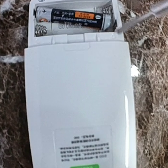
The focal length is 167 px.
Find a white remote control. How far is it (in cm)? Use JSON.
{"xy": [78, 124], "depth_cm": 7.9}
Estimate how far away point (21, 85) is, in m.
0.09
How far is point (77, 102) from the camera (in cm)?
7.9
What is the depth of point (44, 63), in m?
0.08
